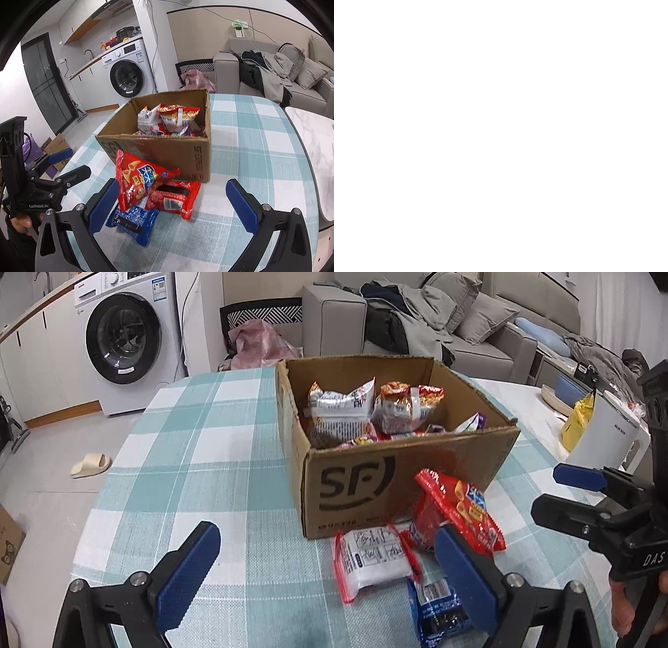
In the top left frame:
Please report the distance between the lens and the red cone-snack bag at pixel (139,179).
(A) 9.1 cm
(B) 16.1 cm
B
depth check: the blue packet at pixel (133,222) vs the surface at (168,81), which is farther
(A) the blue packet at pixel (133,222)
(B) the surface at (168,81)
B
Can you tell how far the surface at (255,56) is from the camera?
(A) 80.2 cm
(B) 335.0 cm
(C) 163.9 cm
A
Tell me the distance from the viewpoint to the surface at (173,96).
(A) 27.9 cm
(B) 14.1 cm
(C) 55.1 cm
A
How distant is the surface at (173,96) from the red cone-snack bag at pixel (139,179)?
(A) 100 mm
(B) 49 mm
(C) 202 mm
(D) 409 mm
C
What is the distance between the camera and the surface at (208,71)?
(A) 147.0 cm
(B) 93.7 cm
A
